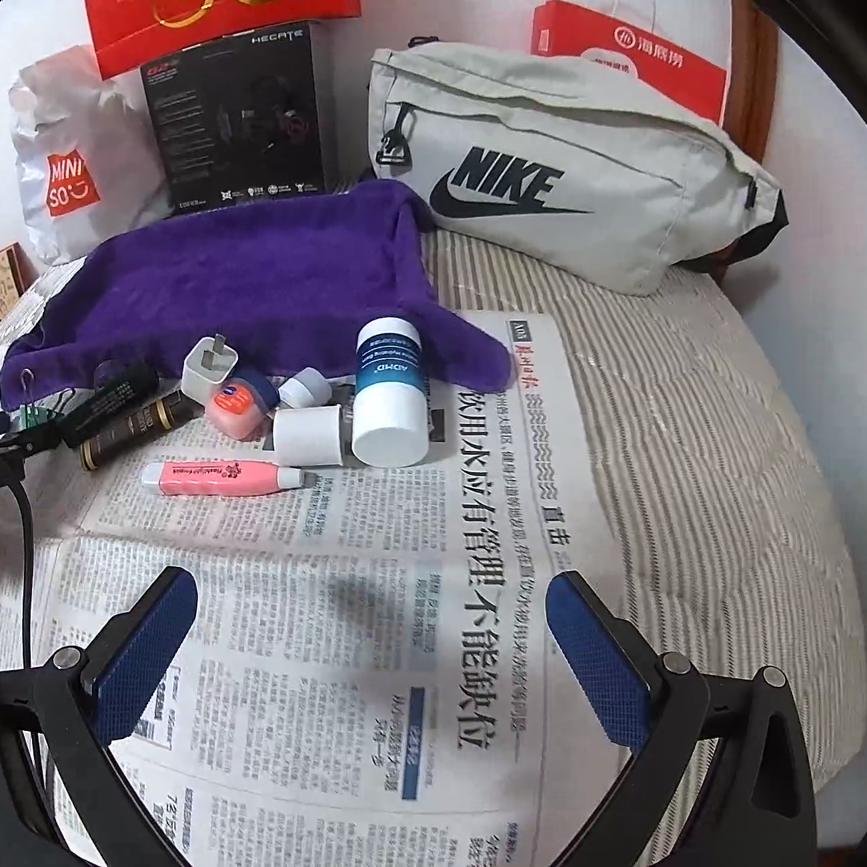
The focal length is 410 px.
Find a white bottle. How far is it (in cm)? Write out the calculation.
Location: (391, 435)
Edge pixels: (356, 392), (425, 392)
Size in the image = 425 - 356 = 69 px
Actual size ≈ 3.2 cm
Distance from the camera = focal length × actual size / size in the image = 410 × 3.2 / 69 = 19.0 cm
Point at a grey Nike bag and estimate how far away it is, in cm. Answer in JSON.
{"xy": [562, 161], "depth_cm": 23.7}
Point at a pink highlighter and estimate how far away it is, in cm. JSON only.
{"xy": [177, 477], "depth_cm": 19.2}
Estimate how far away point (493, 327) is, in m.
0.253
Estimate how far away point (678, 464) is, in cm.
19.4
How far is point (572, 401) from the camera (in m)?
0.216
